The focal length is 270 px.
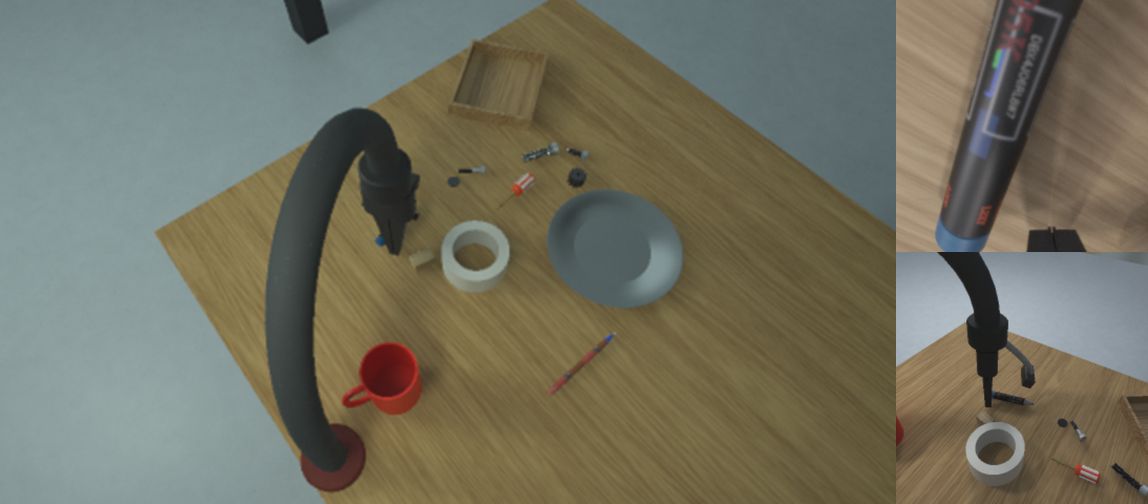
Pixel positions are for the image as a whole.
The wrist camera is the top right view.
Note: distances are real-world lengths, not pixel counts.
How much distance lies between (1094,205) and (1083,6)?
0.070 m

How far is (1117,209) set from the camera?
4.10 inches

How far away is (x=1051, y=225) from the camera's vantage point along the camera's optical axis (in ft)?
0.353

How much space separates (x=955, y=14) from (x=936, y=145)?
0.042 m

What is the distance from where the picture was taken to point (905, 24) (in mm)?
72

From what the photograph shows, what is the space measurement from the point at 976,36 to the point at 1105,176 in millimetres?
64

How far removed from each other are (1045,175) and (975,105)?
0.137 ft

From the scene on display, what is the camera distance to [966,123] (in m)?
0.072

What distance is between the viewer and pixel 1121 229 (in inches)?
4.30

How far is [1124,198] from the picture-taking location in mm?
102

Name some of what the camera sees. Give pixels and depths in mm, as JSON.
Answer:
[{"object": "marker", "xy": [1002, 111], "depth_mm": 64}]

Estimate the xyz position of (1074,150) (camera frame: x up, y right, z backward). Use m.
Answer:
(-0.008, 0.018, -0.092)

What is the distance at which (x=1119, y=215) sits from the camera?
0.106 meters

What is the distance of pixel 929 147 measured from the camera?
3.54 inches

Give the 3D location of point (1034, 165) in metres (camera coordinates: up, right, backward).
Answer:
(-0.014, 0.004, -0.094)
